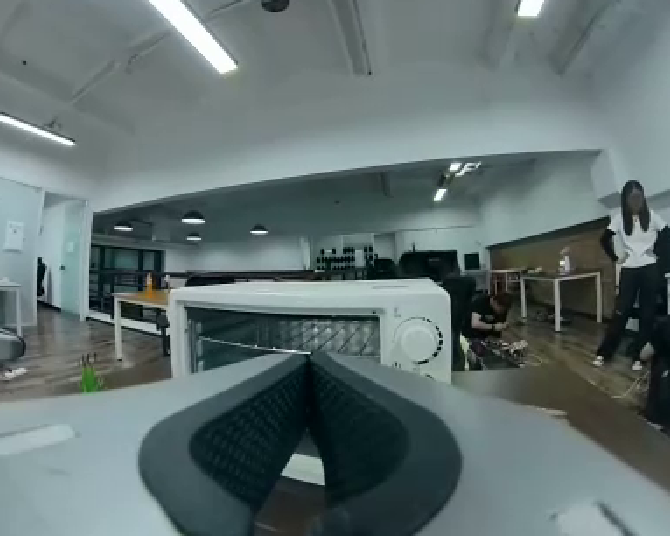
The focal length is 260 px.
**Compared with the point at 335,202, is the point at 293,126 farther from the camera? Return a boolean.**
False

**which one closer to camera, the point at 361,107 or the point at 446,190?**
The point at 361,107 is closest.

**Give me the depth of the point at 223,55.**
Estimated at 1.61 m.

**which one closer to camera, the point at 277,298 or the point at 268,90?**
The point at 277,298, it seems.

